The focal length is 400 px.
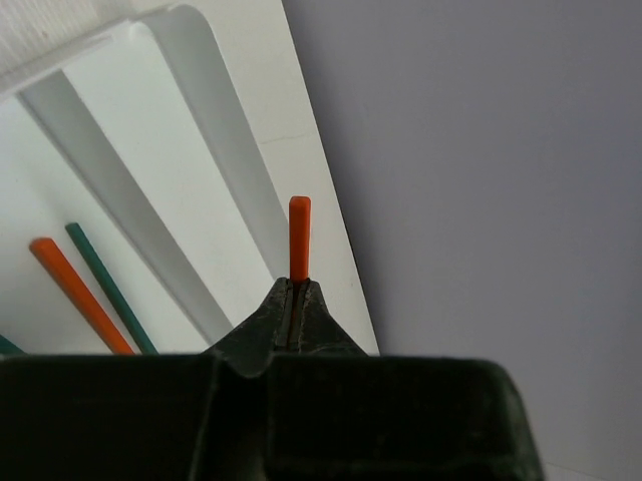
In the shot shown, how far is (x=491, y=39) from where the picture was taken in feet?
0.928

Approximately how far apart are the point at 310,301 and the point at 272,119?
0.737 feet

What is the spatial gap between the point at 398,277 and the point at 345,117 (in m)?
0.222

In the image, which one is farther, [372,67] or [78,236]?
[372,67]

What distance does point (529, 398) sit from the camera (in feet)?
1.823

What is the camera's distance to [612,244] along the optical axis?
354 mm

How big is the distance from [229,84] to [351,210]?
267mm

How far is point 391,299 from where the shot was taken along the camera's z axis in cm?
53.8

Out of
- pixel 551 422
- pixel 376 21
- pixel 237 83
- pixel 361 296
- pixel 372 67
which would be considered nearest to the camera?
pixel 237 83

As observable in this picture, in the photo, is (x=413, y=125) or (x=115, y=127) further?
(x=413, y=125)

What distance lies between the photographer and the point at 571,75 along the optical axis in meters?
0.278

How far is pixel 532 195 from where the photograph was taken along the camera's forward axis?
35.4 cm

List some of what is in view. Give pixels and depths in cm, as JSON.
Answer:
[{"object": "orange-red chopstick", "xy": [299, 232], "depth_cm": 13.4}]

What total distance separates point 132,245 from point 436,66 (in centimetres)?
26.1

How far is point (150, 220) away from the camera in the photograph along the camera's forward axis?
19.5 centimetres

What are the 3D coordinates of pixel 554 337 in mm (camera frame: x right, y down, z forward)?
(285, 110, 462)

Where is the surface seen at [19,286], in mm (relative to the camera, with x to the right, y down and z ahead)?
(-115, 16, 152)

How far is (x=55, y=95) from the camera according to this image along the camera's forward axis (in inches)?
5.81
